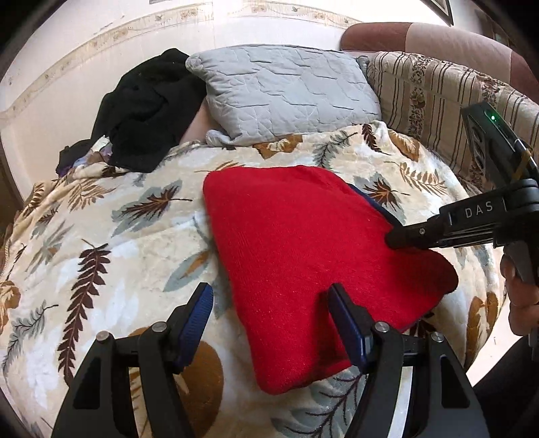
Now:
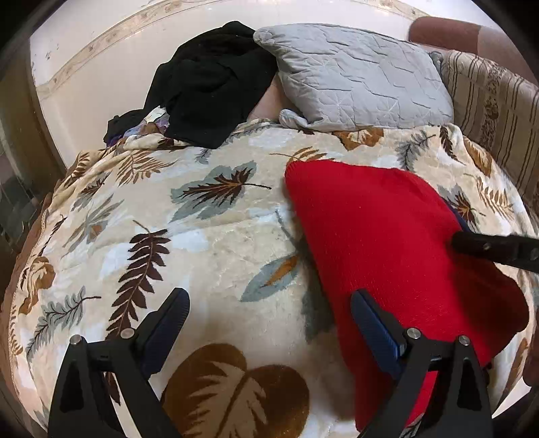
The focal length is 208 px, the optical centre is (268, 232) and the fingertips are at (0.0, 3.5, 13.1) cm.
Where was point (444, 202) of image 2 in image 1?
[350, 188]
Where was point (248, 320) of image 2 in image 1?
[169, 306]
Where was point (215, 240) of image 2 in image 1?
[144, 247]
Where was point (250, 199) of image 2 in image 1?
[174, 211]
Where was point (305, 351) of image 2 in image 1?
[215, 326]
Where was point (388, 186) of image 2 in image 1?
[290, 181]
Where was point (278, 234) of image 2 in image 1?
[194, 235]
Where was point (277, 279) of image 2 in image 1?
[191, 271]
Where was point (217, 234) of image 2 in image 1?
[146, 242]
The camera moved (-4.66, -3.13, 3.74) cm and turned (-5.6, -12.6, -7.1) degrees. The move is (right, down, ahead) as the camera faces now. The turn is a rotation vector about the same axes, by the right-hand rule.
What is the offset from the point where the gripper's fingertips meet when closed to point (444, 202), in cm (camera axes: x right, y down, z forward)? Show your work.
In image 1: (350, 188)
Lens distortion: too large to triangulate
Depth ≈ 17.8 cm
Right of the camera ≈ 20.8 cm
Down from the camera ≈ -3.5 cm
Offset = (right, down, depth) − fingertips = (20.8, -3.5, 17.8) − (0.0, 3.5, 13.1) = (20.8, -7.0, 4.7) cm
Between the fingers? no
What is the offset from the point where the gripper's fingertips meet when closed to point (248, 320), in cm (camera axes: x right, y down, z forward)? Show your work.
In image 1: (169, 306)
Lens distortion: significant, but it mostly cancels in the depth
Without the rotation = (169, 306) rotated by (5.6, 12.6, 7.1) degrees = (216, 270)
Parallax in y = 270 − 320 = -50 px
Pixels from centre = 270 − 232 = 38 px
Depth = (focal length × move down − pixels from centre × move ahead) / parallax = (208 × (-3.13) − 38 × 3.74) / (-50) = (-651.04 − 142.12) / (-50) = -793.16 / (-50) = 15.9 cm
Right of the camera ≈ -1.7 cm
Down from the camera ≈ 7.3 cm
Offset = (right, down, depth) − fingertips = (-1.7, 7.3, 15.9) − (0.0, 3.5, 13.1) = (-1.7, 3.8, 2.8) cm
Between the fingers? no
